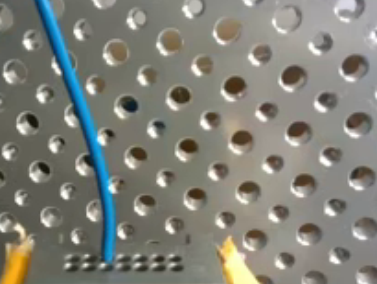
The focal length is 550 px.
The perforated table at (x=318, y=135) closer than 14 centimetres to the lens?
no
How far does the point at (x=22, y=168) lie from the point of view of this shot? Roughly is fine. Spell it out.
twenty-two centimetres
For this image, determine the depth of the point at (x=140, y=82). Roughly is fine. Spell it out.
twenty-one centimetres
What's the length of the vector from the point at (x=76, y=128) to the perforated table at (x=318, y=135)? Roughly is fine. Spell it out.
nine centimetres
